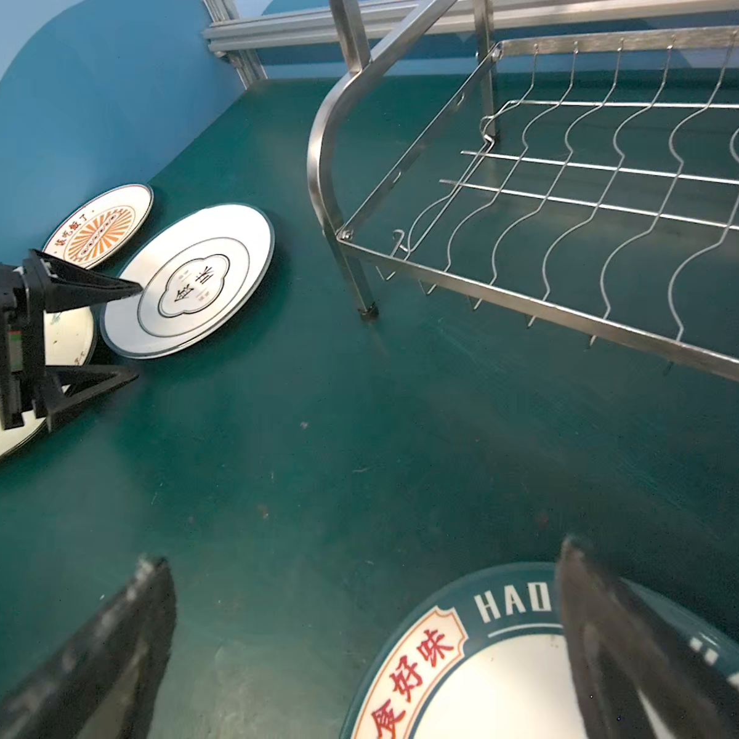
lateral correction for the lettered plate at column 201, row 265: left
axial distance tip to the lettered plate at column 201, row 265: 390 millimeters
